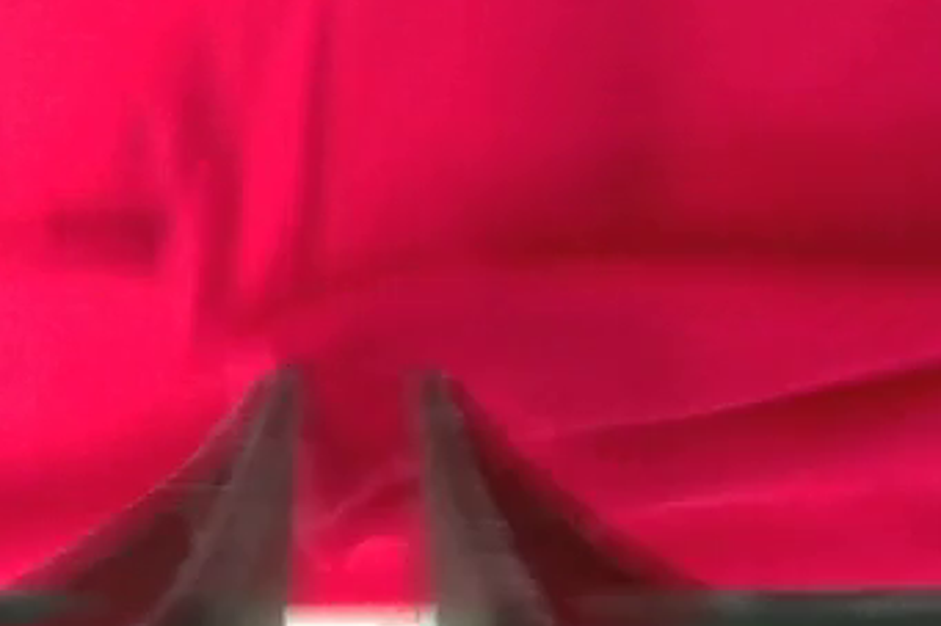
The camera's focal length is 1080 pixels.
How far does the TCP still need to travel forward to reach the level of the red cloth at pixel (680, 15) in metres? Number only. 0.047
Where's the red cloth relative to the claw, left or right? right
